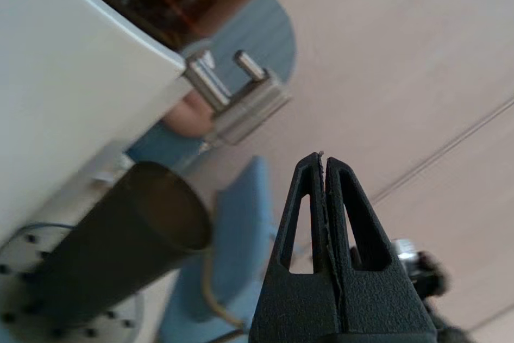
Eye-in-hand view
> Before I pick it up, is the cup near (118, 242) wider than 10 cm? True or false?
false
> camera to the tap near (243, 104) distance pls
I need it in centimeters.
approximately 22.2 cm
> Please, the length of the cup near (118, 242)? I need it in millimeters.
approximately 141 mm
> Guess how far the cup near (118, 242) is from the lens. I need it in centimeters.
approximately 23.2 cm
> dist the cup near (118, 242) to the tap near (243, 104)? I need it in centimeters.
approximately 12.2 cm
